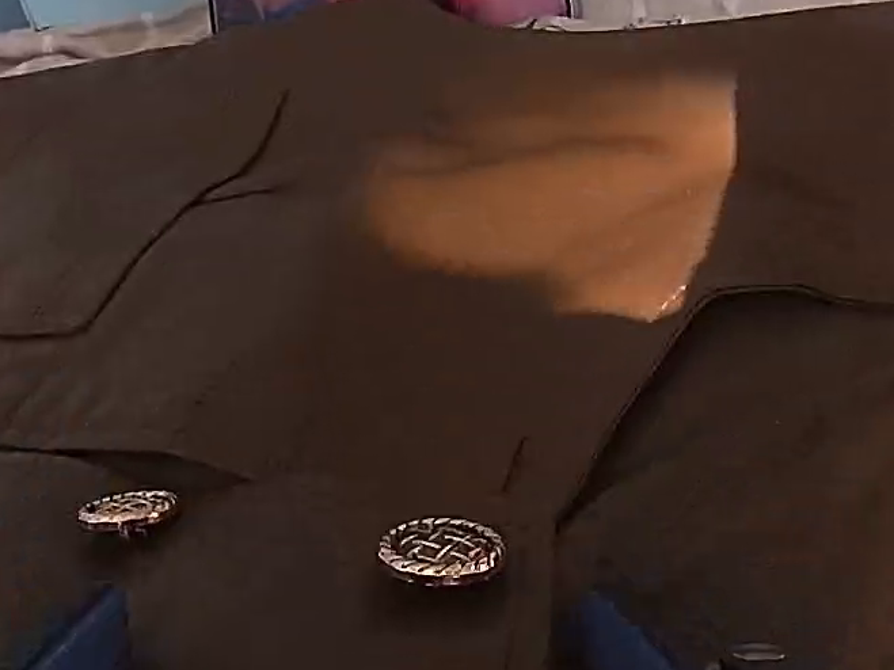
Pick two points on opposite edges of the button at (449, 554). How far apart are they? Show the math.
Real size ~ 2.1 cm
Opposite edges: (376, 554), (505, 554)
Size in the image = 505 - 376 = 129 px
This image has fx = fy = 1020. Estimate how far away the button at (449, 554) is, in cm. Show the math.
Distance = focal length * real size / size in the image = 1020 * 2.1 / 129 = 16.6 cm
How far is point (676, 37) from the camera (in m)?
0.28
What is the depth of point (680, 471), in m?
0.18
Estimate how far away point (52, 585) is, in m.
0.19
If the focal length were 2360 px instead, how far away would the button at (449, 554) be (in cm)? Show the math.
Distance = focal length * real size / size in the image = 2360 * 2.1 / 129 = 38.4 cm
